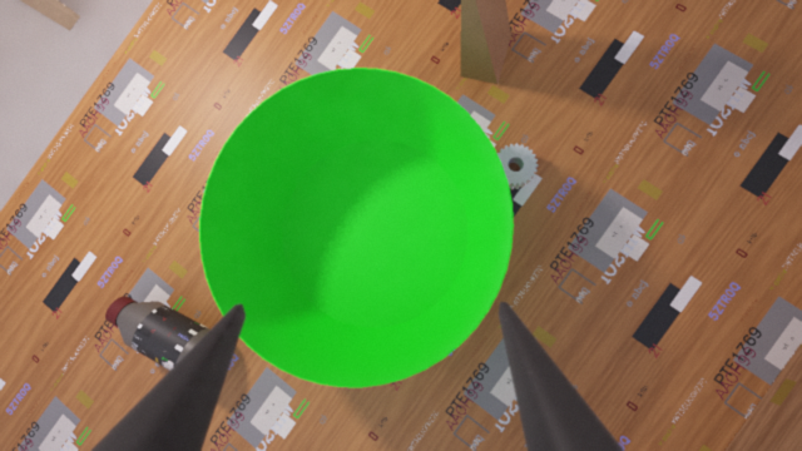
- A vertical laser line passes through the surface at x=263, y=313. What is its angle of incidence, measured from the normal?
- approx. 73 degrees
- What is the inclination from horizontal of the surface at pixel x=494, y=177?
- approx. 80 degrees
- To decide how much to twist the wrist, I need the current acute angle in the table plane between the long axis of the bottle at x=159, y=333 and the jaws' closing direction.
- approx. 26 degrees
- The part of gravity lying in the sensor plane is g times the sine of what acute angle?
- approx. 9 degrees
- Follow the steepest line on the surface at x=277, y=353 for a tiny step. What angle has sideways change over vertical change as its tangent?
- approx. 6 degrees
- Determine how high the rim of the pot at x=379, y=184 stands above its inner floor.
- approx. 0.099 meters
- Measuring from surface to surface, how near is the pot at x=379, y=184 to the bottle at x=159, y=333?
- approx. 0.071 meters
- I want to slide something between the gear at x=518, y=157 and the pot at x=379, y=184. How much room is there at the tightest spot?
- approx. 0.026 meters
